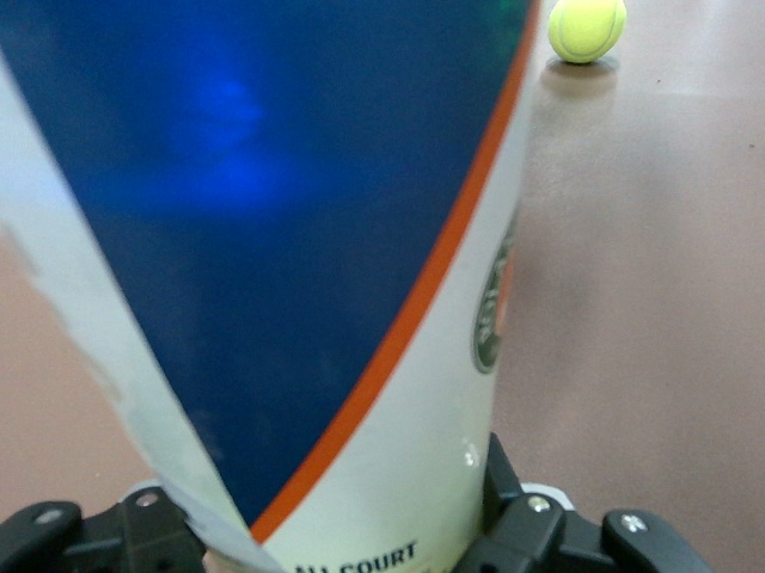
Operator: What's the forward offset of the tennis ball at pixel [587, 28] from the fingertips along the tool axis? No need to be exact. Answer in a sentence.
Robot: The forward distance from the fingertips along the gripper's pointing direction to the tennis ball at pixel [587, 28] is 28 centimeters.
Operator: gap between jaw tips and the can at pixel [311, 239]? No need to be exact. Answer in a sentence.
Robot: Measured at the fingertips, my distance to the can at pixel [311, 239] is 13 centimeters.
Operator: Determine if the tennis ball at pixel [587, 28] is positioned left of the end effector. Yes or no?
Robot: No
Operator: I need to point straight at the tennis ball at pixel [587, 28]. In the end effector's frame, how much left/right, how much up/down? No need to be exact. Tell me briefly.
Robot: Shift 19 centimeters to the right and 28 centimeters up.
